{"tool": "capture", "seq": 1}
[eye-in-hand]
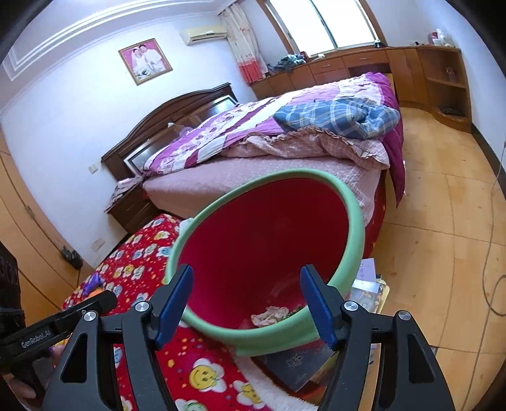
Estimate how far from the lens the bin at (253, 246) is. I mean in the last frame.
0.359 meters
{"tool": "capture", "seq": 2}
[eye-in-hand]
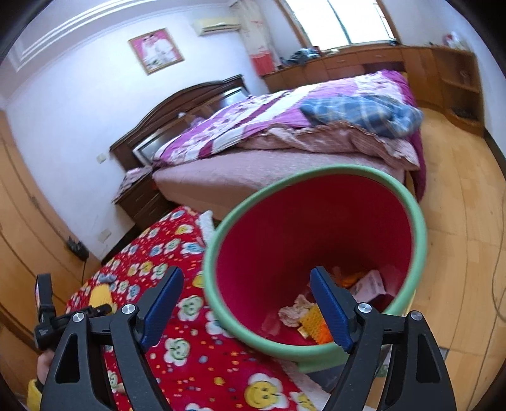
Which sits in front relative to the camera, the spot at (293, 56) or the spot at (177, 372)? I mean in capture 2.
the spot at (177, 372)
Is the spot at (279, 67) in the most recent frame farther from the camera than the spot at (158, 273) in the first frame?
yes
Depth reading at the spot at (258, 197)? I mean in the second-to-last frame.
0.320 meters
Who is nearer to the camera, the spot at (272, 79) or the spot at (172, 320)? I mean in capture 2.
the spot at (172, 320)
